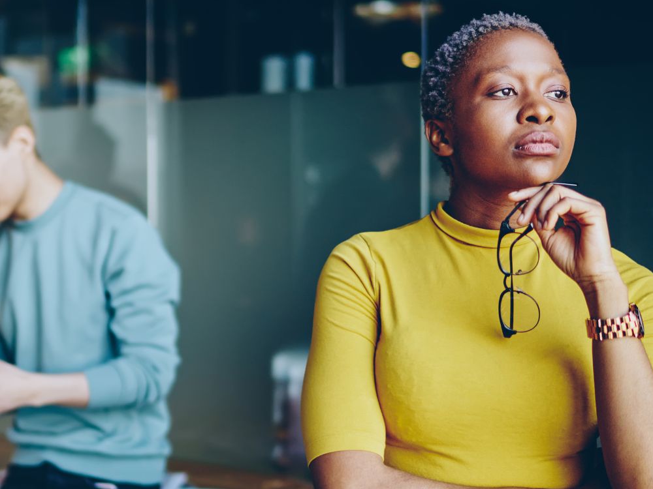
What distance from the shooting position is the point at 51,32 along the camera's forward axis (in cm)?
357

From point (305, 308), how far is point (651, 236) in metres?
1.31

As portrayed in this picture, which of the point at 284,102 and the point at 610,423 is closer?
the point at 610,423

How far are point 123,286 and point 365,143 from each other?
993 mm

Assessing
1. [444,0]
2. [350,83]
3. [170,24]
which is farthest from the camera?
[170,24]

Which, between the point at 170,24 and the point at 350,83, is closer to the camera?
the point at 350,83

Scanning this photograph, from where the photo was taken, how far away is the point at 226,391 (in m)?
3.10

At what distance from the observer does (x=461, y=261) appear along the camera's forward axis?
1.54m

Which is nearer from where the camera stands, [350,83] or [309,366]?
[309,366]

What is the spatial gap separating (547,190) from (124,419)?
1481 millimetres

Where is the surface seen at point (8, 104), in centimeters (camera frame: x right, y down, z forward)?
(-98, -43, 243)

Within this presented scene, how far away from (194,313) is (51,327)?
773 millimetres

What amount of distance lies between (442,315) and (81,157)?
215cm

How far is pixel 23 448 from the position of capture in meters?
2.41

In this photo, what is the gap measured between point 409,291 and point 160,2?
2415 millimetres

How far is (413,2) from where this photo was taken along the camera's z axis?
2.63m

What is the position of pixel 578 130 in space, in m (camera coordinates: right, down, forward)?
(0.63, -0.29, 2.00)

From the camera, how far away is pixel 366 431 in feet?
4.64

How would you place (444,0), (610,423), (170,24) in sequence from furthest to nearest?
(170,24) > (444,0) > (610,423)

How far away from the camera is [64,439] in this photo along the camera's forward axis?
7.57 ft

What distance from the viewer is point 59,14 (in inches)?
141

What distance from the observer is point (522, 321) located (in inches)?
58.3

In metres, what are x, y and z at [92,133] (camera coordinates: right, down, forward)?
(-0.97, -0.46, 3.29)
